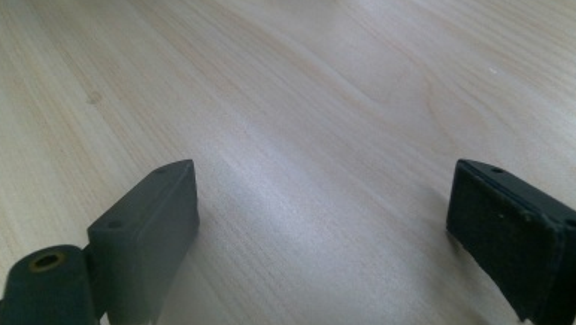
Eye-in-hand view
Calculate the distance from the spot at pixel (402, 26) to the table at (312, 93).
57 millimeters
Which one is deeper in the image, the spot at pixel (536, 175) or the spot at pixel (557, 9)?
the spot at pixel (557, 9)
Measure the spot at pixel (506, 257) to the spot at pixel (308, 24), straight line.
120 millimeters
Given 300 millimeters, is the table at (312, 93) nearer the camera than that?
yes
